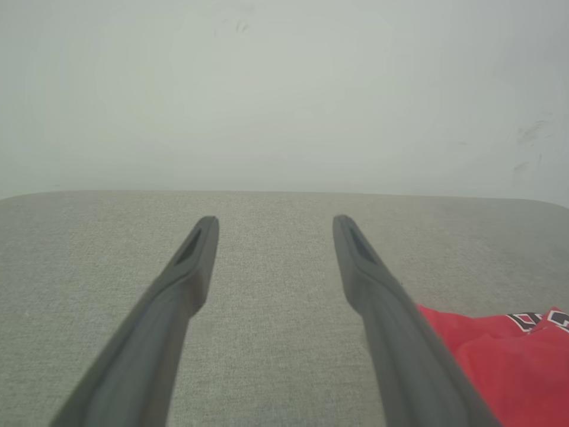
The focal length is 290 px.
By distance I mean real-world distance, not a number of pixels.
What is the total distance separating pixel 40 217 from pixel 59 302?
0.180 m

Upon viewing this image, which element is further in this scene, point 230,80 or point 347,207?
point 230,80

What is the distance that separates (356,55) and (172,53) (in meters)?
0.349

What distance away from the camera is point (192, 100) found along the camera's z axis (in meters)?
0.557

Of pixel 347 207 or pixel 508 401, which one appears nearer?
pixel 508 401

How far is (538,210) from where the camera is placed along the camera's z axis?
52.2 cm

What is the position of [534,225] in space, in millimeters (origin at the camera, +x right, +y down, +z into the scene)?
(411, 19, 462)

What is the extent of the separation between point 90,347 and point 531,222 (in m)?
0.618

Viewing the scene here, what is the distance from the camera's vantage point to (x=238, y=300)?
0.891 ft

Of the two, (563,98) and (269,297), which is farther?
(563,98)

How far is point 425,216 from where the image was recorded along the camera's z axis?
452 mm

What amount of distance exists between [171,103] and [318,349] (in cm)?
51.6

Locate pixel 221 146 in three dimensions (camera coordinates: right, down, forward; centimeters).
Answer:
(-13.3, -14.3, 60.9)

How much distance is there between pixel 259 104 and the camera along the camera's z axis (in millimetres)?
578

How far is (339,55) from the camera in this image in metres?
0.554

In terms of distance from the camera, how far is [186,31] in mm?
499

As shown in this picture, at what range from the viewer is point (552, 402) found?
17.4 centimetres

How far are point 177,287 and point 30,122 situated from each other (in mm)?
678

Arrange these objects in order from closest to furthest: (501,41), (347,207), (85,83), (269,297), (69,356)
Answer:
1. (69,356)
2. (269,297)
3. (347,207)
4. (85,83)
5. (501,41)

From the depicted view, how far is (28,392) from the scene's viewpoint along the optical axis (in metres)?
0.189

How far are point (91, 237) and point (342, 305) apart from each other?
11.42 inches

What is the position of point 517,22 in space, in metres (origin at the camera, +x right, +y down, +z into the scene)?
(0.492, -0.402, 0.569)

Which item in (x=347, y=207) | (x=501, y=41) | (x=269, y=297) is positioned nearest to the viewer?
(x=269, y=297)
